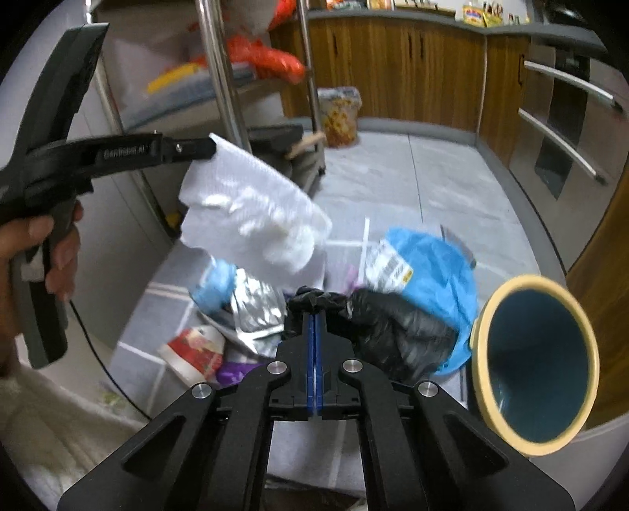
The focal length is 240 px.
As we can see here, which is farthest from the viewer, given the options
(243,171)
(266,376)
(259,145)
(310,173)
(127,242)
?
(310,173)

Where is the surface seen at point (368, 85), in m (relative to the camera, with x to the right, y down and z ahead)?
(0.304, -0.980, 1.076)

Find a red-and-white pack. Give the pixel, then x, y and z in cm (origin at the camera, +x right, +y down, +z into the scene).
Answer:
(196, 353), at (-13.8, 11.0, 24.2)

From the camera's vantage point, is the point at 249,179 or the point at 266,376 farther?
the point at 249,179

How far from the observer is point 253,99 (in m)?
0.368

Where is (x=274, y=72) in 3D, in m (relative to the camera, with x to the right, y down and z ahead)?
(-0.092, -0.424, 0.422)

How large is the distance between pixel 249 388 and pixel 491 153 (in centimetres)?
140.3

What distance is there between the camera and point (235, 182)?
188 millimetres

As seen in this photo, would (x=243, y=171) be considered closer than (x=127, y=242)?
Yes

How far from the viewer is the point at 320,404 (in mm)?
68

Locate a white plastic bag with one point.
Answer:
(251,212)

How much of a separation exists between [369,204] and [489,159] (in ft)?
2.713

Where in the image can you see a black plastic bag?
(377, 318)

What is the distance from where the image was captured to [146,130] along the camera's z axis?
358 millimetres

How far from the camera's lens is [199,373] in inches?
8.62

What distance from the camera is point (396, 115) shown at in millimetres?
1181

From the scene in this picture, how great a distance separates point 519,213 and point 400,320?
0.980m

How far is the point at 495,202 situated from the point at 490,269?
408 millimetres

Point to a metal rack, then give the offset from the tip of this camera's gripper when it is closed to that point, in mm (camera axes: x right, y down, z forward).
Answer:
[220,79], offset (-147, -316, 148)

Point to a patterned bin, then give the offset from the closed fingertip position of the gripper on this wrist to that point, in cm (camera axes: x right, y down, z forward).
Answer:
(342, 114), offset (13.1, -73.9, 88.8)

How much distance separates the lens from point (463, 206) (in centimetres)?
77.8

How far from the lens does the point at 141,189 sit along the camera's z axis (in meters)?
0.507

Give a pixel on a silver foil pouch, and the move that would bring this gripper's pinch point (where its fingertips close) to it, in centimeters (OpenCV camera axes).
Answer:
[256,310], offset (-7.3, 2.5, 15.6)
